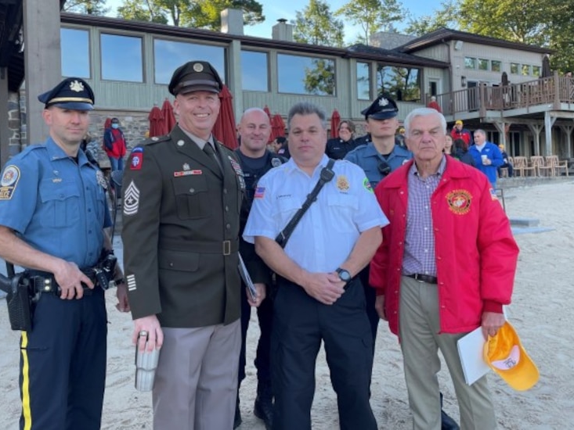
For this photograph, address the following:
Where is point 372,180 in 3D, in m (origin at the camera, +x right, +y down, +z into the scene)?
(0.57, -0.23, 3.50)

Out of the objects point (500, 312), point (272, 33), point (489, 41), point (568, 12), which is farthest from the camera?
point (568, 12)

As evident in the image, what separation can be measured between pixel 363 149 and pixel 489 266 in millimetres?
1296

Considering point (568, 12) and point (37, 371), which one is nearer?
point (37, 371)

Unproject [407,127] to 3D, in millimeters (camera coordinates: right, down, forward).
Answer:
(660, -478, 2890)

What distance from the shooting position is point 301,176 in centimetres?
282

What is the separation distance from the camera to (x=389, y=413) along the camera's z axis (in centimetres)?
342

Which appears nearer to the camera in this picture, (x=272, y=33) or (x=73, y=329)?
(x=73, y=329)

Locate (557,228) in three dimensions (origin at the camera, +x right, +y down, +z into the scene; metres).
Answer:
(5.22, 0.26, 10.25)

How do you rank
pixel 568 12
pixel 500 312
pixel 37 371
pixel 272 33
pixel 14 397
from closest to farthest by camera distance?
pixel 37 371
pixel 500 312
pixel 14 397
pixel 272 33
pixel 568 12

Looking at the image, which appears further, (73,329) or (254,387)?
(254,387)

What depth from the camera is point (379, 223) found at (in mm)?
2739

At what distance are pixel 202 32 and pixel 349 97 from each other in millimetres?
6405

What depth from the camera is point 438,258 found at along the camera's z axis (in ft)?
8.80

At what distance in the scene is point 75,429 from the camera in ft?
8.03

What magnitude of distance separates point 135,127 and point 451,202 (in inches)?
585

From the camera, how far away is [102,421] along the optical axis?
325cm

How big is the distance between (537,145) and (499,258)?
2493 centimetres

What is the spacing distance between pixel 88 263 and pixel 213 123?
2.88ft

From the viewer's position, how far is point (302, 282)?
2.60 meters

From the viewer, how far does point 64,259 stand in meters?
2.34

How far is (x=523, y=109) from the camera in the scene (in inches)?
908

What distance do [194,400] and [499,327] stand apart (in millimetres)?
1545
